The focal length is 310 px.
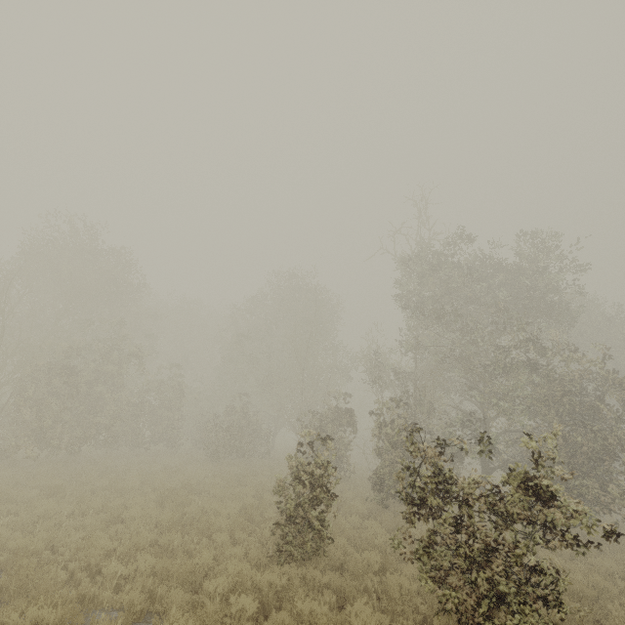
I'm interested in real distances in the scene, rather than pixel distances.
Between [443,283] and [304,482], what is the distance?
478 inches

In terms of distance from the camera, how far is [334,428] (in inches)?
696

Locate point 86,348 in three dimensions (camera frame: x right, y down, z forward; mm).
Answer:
(-12864, 2028, 17781)

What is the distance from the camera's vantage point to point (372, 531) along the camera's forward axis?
32.4 feet

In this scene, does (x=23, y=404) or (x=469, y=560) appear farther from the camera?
(x=23, y=404)

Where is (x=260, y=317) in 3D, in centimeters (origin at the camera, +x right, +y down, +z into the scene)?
(-532, 55, 3180)

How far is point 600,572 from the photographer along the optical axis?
8742 mm

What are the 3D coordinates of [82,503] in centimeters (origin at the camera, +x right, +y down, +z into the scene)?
(-715, 594, 972)

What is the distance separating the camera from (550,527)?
16.0ft

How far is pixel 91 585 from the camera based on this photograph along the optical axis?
221 inches

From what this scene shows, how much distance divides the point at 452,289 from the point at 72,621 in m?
15.4

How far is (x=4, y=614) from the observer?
15.4 feet

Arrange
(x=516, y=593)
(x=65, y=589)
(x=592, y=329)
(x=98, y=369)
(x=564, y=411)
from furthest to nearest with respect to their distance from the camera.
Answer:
(x=592, y=329) > (x=98, y=369) > (x=564, y=411) > (x=65, y=589) > (x=516, y=593)

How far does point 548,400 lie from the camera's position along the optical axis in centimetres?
1310

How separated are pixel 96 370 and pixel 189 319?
21.8 metres

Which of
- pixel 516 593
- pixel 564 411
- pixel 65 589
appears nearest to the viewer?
pixel 516 593

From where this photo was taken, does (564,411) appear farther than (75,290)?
No

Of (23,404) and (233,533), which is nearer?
(233,533)

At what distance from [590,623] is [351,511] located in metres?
7.63

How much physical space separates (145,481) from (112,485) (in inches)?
64.5

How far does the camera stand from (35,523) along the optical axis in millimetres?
8445

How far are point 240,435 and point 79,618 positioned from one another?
17775 mm

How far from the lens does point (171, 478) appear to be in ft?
50.3
